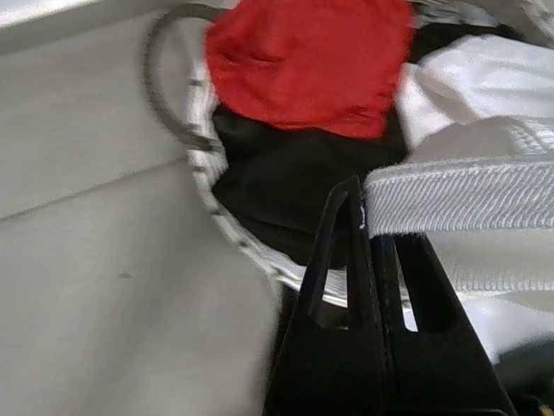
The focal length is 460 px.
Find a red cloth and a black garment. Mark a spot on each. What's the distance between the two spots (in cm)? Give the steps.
Red cloth: at (309, 43), depth ≈ 40.7 cm
Black garment: at (290, 165), depth ≈ 43.6 cm
Difference across the image ≈ 10.7 cm
Depth difference = 43.6 − 40.7 = 2.9 cm
Straight-line distance = √(difference across the image² + depth difference²) = √(10.7² + 2.9²) = 11.1 cm
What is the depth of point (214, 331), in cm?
75.2
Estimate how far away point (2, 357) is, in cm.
71.9
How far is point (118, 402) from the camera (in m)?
0.734
